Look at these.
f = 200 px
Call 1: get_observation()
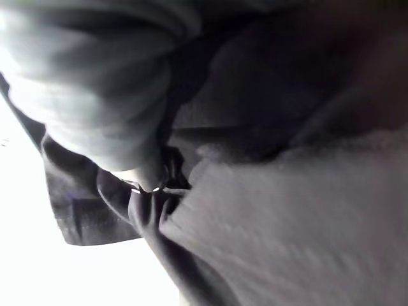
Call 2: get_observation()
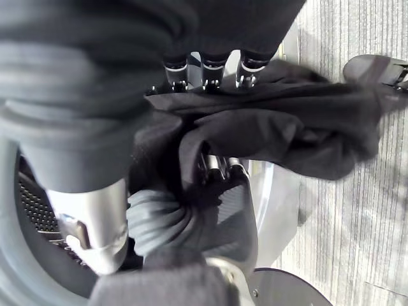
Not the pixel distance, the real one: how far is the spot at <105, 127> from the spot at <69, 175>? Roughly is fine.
Approximately 0.03 m.
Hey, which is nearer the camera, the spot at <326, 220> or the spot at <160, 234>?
The spot at <160, 234>.
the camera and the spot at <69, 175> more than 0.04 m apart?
Yes.
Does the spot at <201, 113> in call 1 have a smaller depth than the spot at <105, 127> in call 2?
No.
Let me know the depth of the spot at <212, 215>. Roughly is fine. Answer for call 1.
Approximately 0.08 m.
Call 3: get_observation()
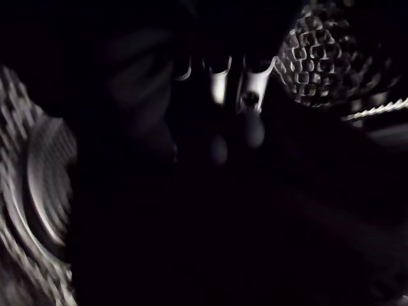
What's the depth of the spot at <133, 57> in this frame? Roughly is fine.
Approximately 0.05 m.
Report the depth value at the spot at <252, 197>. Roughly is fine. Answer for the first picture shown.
Approximately 0.07 m.
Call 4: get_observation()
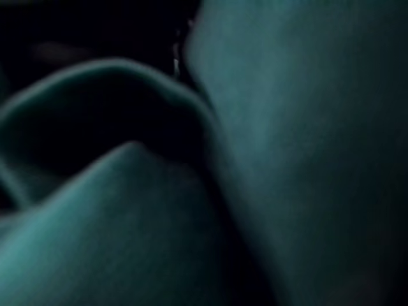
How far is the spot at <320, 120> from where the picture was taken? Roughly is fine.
Approximately 0.07 m.
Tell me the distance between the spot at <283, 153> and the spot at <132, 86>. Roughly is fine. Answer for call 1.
Approximately 0.06 m.
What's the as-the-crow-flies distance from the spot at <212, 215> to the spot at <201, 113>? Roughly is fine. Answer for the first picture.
Approximately 0.04 m.
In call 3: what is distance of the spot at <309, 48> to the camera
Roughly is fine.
Approximately 0.34 m.
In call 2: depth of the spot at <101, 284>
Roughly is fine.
Approximately 0.06 m.
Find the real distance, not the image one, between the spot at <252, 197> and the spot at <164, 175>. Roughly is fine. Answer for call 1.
Approximately 0.04 m.
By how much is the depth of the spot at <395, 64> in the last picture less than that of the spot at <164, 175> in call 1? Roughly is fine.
0.04 m.
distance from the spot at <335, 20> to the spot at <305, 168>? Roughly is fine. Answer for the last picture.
Approximately 0.05 m.
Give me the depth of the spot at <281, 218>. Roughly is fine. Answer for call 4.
Approximately 0.08 m.
